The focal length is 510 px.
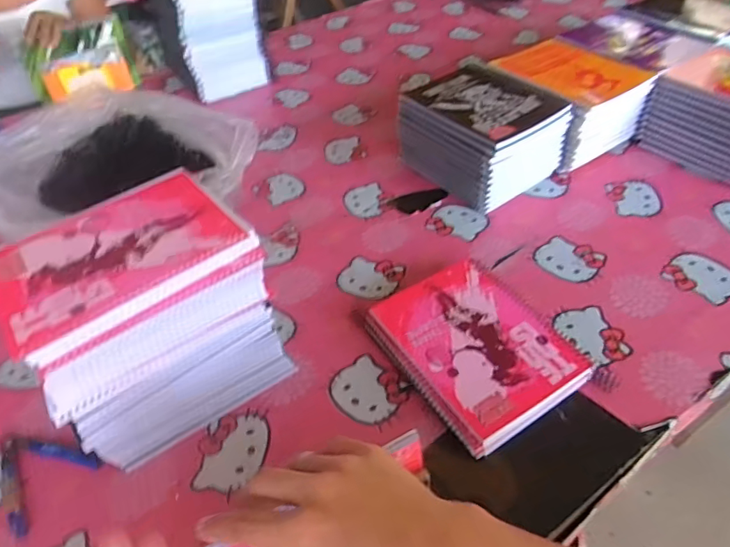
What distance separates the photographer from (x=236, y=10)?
1.016m

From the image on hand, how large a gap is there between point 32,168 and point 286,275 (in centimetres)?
38.4

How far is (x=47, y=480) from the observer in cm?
50.4

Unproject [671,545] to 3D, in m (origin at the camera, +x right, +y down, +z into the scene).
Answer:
(0.777, 0.689, 1.296)

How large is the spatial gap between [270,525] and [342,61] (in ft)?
3.618

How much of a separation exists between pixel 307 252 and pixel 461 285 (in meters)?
0.229

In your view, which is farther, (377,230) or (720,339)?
(377,230)

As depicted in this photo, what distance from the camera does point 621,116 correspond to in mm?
762

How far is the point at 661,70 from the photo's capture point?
28.84 inches

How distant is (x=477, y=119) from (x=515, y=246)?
0.186m

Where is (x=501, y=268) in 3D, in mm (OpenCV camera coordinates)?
(177, -6, 665)

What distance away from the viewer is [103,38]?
105.9 centimetres

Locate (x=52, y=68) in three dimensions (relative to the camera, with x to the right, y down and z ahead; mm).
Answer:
(-627, -411, 1028)

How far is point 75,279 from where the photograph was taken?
0.427 meters

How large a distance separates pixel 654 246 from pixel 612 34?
1.388 ft

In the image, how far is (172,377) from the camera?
49.0 centimetres

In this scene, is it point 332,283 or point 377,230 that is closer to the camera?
point 332,283

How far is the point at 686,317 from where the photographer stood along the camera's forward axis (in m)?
0.602

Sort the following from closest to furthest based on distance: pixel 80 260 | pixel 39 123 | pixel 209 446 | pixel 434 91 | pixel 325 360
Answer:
pixel 80 260 → pixel 209 446 → pixel 325 360 → pixel 39 123 → pixel 434 91

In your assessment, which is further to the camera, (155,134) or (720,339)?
(155,134)

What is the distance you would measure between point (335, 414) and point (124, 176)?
1.480ft

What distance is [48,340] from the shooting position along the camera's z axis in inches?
15.05

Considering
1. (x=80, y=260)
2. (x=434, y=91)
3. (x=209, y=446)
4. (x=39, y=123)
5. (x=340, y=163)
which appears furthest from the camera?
(x=340, y=163)
